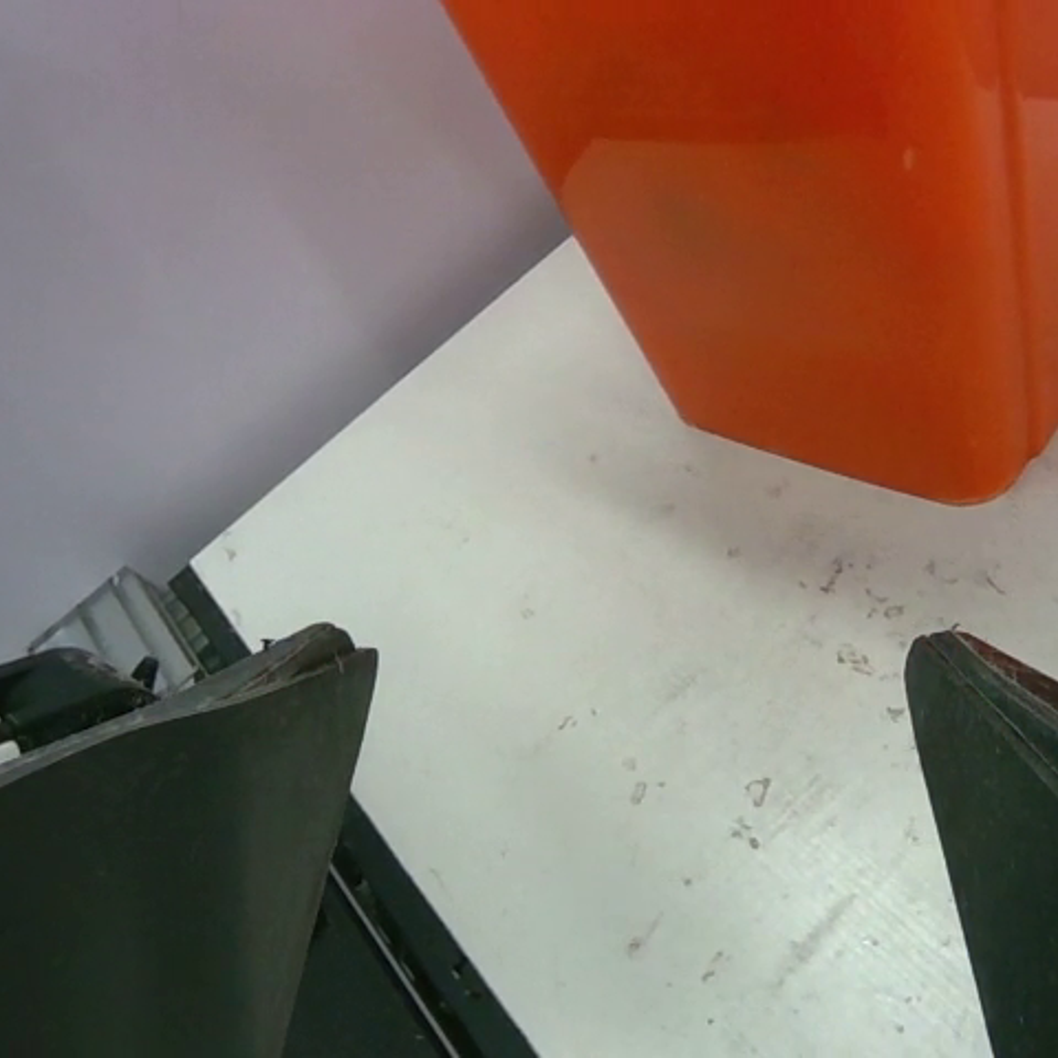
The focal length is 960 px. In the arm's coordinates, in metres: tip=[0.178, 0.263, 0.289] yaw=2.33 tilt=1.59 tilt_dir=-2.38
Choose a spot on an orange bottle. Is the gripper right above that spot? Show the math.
Orange bottle: at (851, 175)
Going straight down, the gripper lands at: (922, 1054)
Gap right in the picture ≈ 0.051 m, ignoring height (the point only appears left of the landing spot because of the viewpoint)
Gap up in the picture ≈ 0.252 m
Picture right, in the arm's axes = (cos(yaw), sin(yaw)) = (cos(2.33), sin(2.33)) = (-0.688, 0.725)
Picture up, in the arm's axes = (-sin(yaw), cos(yaw)) = (-0.725, -0.688)
Move = gap right * picture right + gap up * picture up = 0.051 * (-0.688, 0.725) + 0.252 * (-0.725, -0.688) = (-0.218, -0.136) m
Target = tip + move = (0.178, 0.263) + (-0.218, -0.136) = (-0.040, 0.127) m
Distance to move = sqrt((-0.218)^2 + (-0.136)^2) = 0.257 m
Lined up (within 0.02 m)? 0.257 >= 0.02, so no
